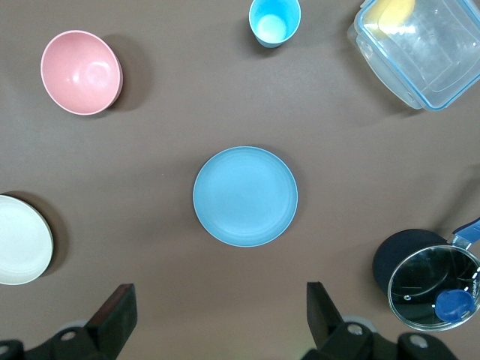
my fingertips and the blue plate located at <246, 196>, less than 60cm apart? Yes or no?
yes
